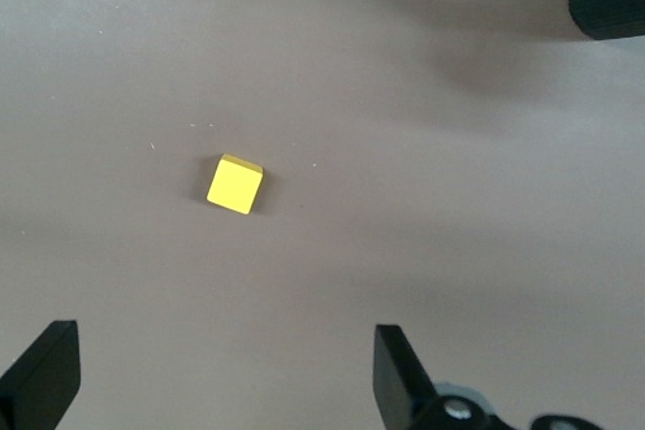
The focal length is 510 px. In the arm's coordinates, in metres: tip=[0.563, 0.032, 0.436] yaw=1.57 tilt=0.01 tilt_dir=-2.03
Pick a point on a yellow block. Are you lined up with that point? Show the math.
Yellow block: pixel (237, 181)
Spot straight below the gripper: (253, 166)
Gap right in the picture ≈ -0.018 m
Gap up in the picture ≈ -0.014 m
Picture right, in the arm's axes = (cos(yaw), sin(yaw)) = (cos(1.57), sin(1.57)) = (0.001, 1.000)
Picture up, in the arm's axes = (-sin(yaw), cos(yaw)) = (-1.000, 0.001)
Move = gap right × picture right + gap up × picture up = -0.018 × (0.001, 1.000) + (-0.014) × (-1.000, 0.001) = (0.014, -0.018) m
Target = tip + move = (0.563, 0.032) + (0.014, -0.018) = (0.577, 0.014) m
Distance to move = √(0.014² + (-0.018)²) = 0.023 m
Lined up (within 0.02 m)? 0.023 ≥ 0.02, so no
